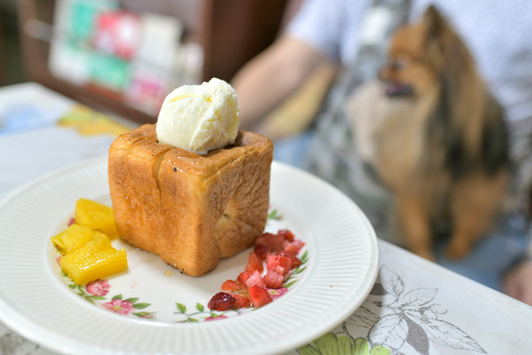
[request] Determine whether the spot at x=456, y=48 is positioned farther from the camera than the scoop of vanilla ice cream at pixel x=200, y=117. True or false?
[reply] true
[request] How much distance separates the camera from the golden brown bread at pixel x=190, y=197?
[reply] approximately 0.371m
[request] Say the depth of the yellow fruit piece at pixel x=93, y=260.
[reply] approximately 0.376m
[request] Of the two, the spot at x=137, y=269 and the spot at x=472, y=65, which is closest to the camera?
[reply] the spot at x=137, y=269
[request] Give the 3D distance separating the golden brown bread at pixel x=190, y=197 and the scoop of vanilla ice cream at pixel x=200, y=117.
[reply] approximately 0.061m
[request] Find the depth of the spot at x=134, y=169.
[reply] approximately 0.394m
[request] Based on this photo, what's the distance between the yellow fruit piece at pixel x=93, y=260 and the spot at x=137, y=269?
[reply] approximately 0.034m
